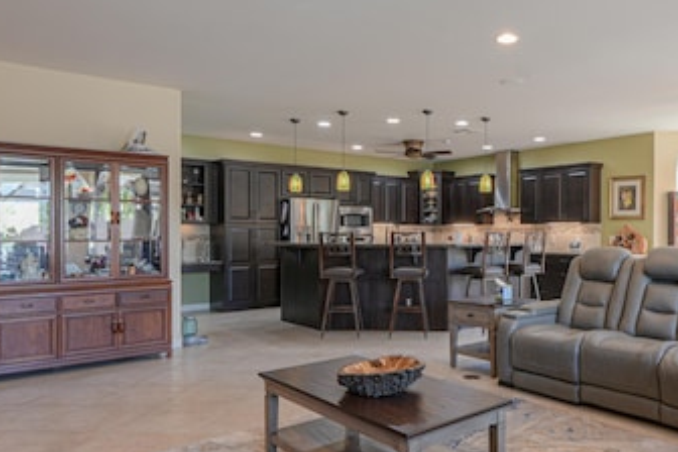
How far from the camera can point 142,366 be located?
18.5 ft

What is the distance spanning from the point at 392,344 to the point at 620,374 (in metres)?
3.11

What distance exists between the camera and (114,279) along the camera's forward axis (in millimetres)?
5738

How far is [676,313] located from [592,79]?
2.55 metres

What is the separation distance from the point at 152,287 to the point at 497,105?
4091 mm

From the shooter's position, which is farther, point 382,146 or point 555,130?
point 382,146

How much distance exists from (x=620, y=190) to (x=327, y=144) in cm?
475

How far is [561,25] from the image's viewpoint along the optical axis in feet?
12.4

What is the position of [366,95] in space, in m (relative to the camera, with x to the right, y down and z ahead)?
(0.34, -1.38, 6.11)

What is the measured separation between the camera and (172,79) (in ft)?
19.2

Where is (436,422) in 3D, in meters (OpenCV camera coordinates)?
(0.40, 0.78, 2.17)

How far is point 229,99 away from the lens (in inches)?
260

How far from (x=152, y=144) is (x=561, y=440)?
4800mm

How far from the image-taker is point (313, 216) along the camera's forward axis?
9.56 metres

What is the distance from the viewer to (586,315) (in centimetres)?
409

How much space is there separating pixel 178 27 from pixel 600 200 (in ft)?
21.6

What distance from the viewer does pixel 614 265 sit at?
13.4 ft

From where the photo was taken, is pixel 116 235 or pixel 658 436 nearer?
pixel 658 436

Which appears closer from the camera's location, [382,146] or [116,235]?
[116,235]

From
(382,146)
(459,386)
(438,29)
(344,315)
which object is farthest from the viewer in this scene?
(382,146)

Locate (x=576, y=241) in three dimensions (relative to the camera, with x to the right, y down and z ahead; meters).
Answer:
(3.94, 0.25, 8.72)

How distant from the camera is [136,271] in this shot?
5937 millimetres

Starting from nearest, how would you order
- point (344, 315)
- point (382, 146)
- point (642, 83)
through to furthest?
point (642, 83) < point (344, 315) < point (382, 146)
